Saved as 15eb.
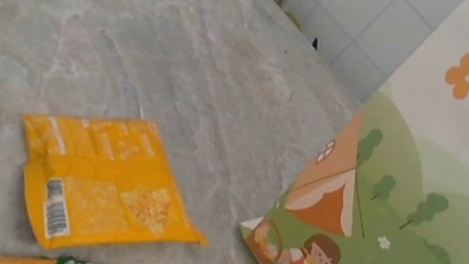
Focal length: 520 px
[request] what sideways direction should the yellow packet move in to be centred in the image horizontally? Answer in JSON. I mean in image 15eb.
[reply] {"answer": "right"}
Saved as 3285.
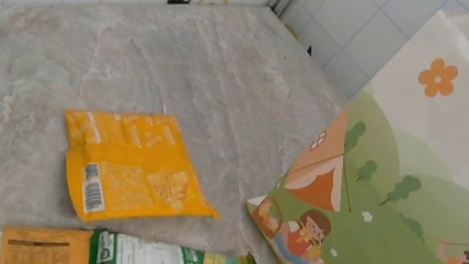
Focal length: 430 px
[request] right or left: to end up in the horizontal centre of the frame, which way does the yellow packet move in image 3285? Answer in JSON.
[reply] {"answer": "right"}
